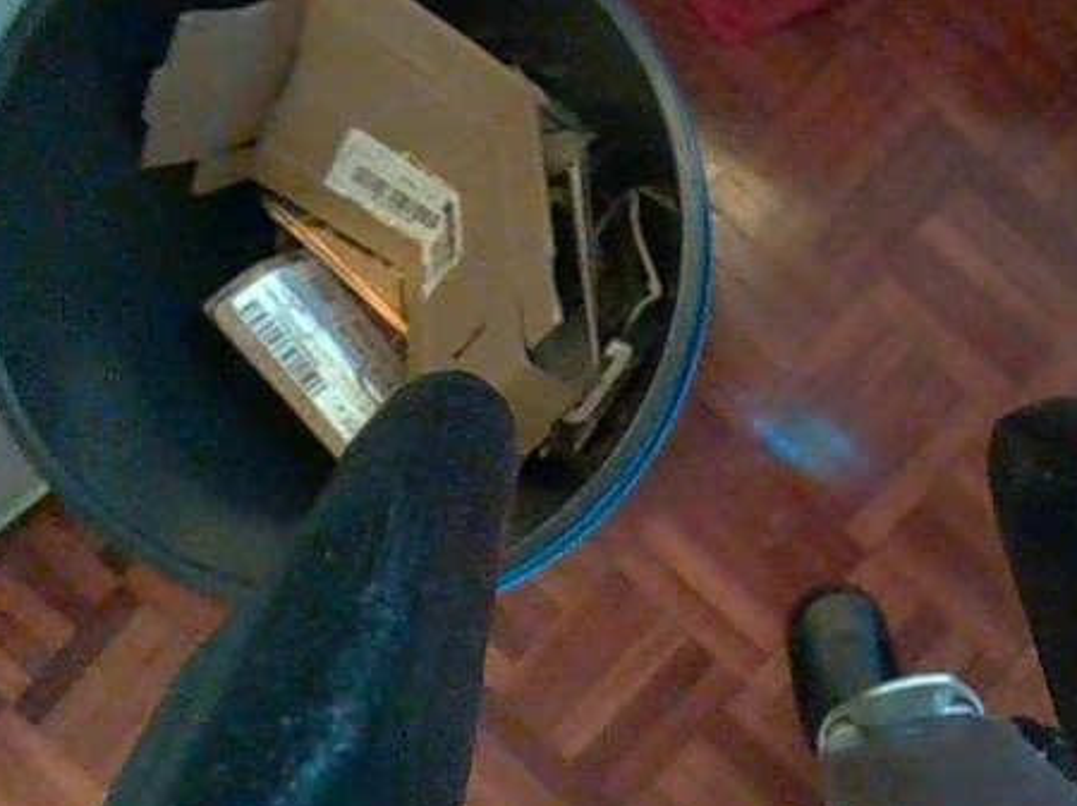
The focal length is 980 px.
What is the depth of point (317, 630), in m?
0.06
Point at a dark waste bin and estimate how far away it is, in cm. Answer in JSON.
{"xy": [120, 462], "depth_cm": 40.2}
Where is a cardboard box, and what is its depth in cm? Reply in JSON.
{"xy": [329, 92], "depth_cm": 46.8}
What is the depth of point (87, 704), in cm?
68.7
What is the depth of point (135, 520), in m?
0.38
